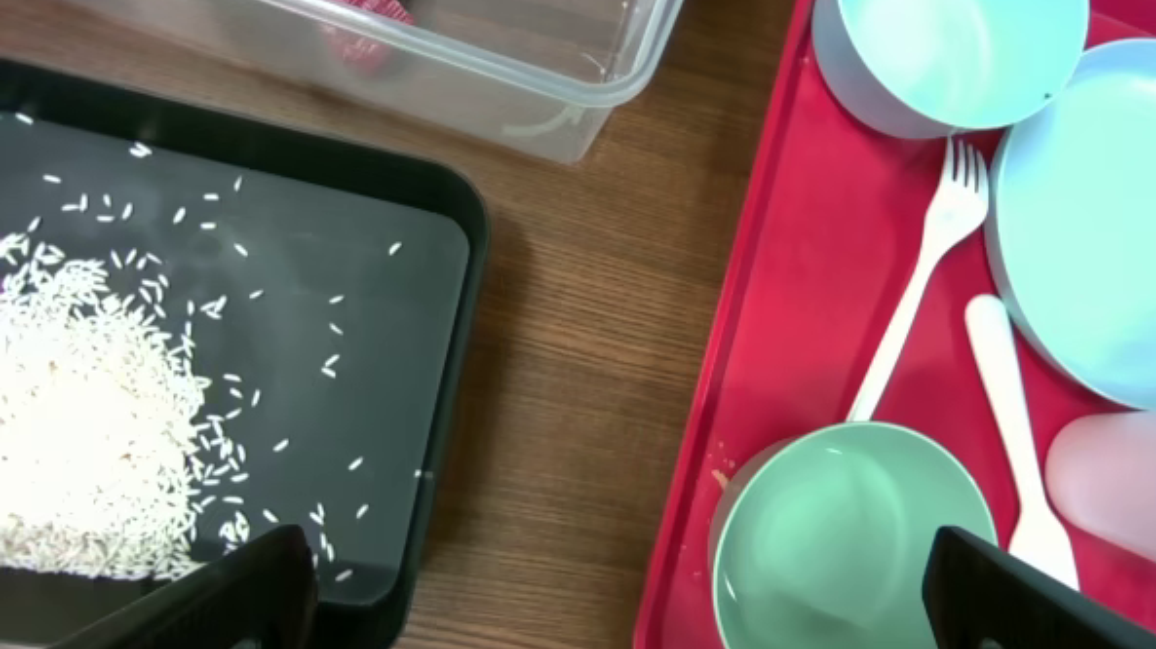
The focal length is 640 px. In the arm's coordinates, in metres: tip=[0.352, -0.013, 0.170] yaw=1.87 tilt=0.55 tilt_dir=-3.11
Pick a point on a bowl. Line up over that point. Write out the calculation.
Bowl: pixel (946, 57)
Where the gripper would land: (551, 444)
Offset right in the picture ~ 0.189 m
Offset up in the picture ~ 0.190 m
Picture right, in the arm's axes = (cos(yaw), sin(yaw)) = (cos(1.87), sin(1.87)) = (-0.295, 0.956)
Picture up, in the arm's axes = (-sin(yaw), cos(yaw)) = (-0.956, -0.295)
Move = offset right * picture right + offset up * picture up = 0.189 * (-0.295, 0.956) + 0.190 * (-0.956, -0.295) = (-0.237, 0.125) m
Target = tip + move = (0.352, -0.013) + (-0.237, 0.125) = (0.115, 0.112) m
Distance to move = sqrt((-0.237)**2 + 0.125**2) = 0.268 m
Lined up already (within 0.02 m)? 0.268 >= 0.02, so no
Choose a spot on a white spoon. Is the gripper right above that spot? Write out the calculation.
White spoon: pixel (1041, 548)
Where the gripper would land: (551, 444)
Offset right in the picture ~ 0.234 m
Offset up in the picture ~ -0.050 m
Picture right, in the arm's axes = (cos(yaw), sin(yaw)) = (cos(1.87), sin(1.87)) = (-0.295, 0.956)
Picture up, in the arm's axes = (-sin(yaw), cos(yaw)) = (-0.956, -0.295)
Move = offset right * picture right + offset up * picture up = 0.234 * (-0.295, 0.956) + (-0.050) * (-0.956, -0.295) = (-0.021, 0.238) m
Target = tip + move = (0.352, -0.013) + (-0.021, 0.238) = (0.331, 0.225) m
Distance to move = sqrt((-0.021)**2 + 0.238**2) = 0.239 m
Lined up (within 0.02 m)? 0.239 >= 0.02, so no
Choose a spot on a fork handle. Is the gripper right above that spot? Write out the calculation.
Fork handle: pixel (886, 359)
Where the gripper would land: (551, 444)
Offset right in the picture ~ 0.152 m
Offset up in the picture ~ 0.039 m
Picture right, in the arm's axes = (cos(yaw), sin(yaw)) = (cos(1.87), sin(1.87)) = (-0.295, 0.956)
Picture up, in the arm's axes = (-sin(yaw), cos(yaw)) = (-0.956, -0.295)
Move = offset right * picture right + offset up * picture up = 0.152 * (-0.295, 0.956) + 0.039 * (-0.956, -0.295) = (-0.082, 0.134) m
Target = tip + move = (0.352, -0.013) + (-0.082, 0.134) = (0.270, 0.121) m
Distance to move = sqrt((-0.082)**2 + 0.134**2) = 0.157 m
Lined up (within 0.02 m)? 0.157 >= 0.02, so no
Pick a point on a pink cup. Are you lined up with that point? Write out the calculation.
Pink cup: pixel (1145, 472)
Where the gripper would land: (551, 444)
Offset right in the picture ~ 0.237 m
Offset up in the picture ~ -0.007 m
Picture right, in the arm's axes = (cos(yaw), sin(yaw)) = (cos(1.87), sin(1.87)) = (-0.295, 0.956)
Picture up, in the arm's axes = (-sin(yaw), cos(yaw)) = (-0.956, -0.295)
Move = offset right * picture right + offset up * picture up = 0.237 * (-0.295, 0.956) + (-0.007) * (-0.956, -0.295) = (-0.063, 0.229) m
Target = tip + move = (0.352, -0.013) + (-0.063, 0.229) = (0.289, 0.216) m
Distance to move = sqrt((-0.063)**2 + 0.229**2) = 0.238 m
Lined up (within 0.02 m)? 0.238 >= 0.02, so no
